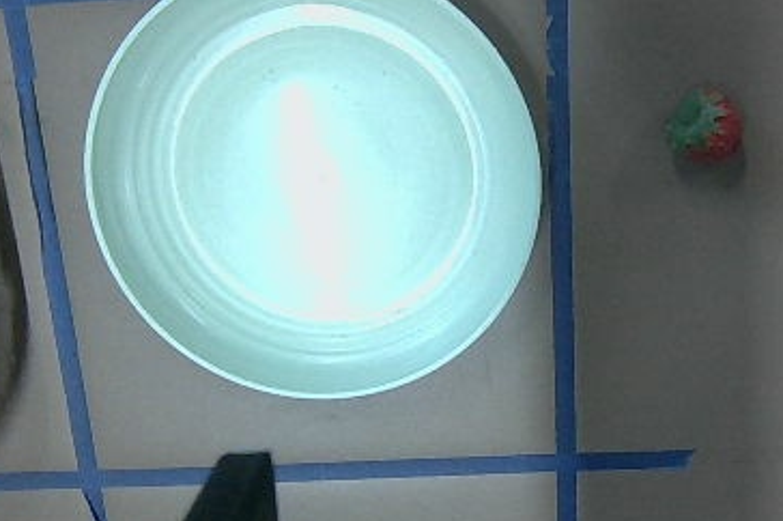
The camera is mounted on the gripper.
the plate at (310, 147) offset from fingertips: Left by 0.104 m, up by 0.016 m, forward by 0.297 m
